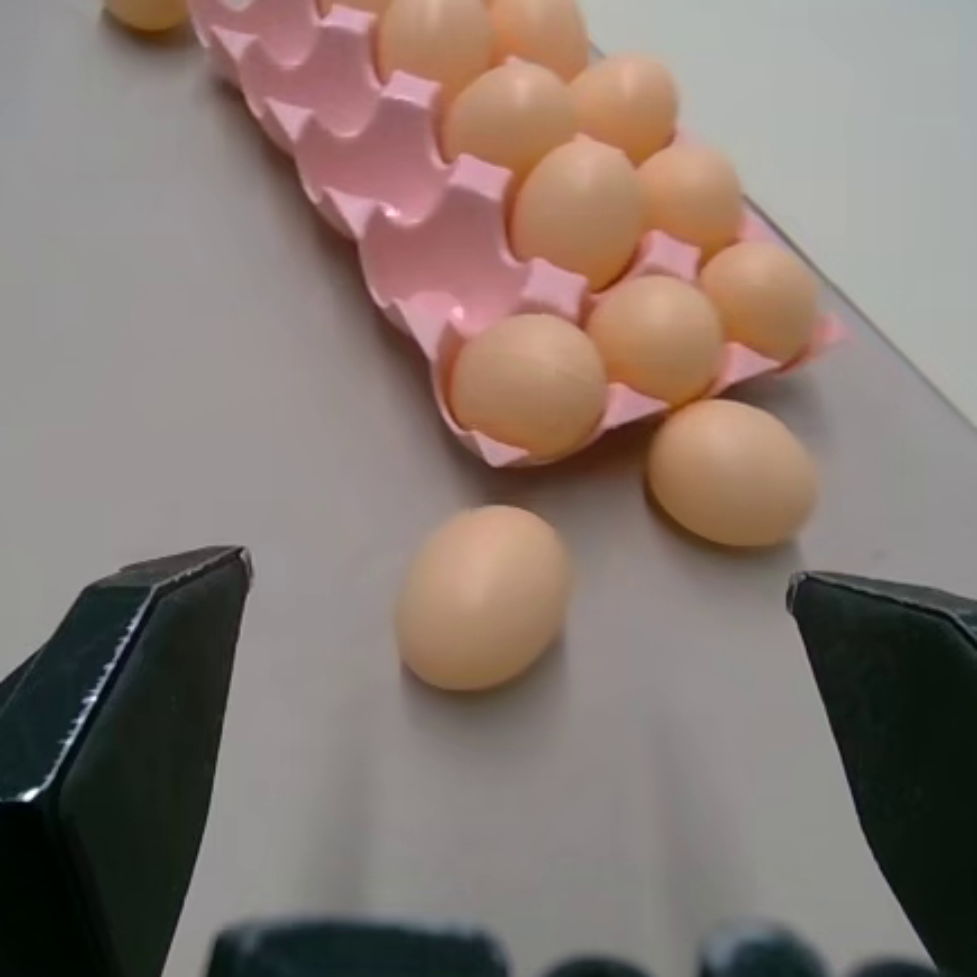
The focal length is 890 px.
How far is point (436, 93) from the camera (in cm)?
29.9
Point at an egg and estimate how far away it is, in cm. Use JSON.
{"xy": [486, 589], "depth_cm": 20.2}
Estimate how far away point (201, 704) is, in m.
0.083
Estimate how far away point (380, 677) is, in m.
0.225
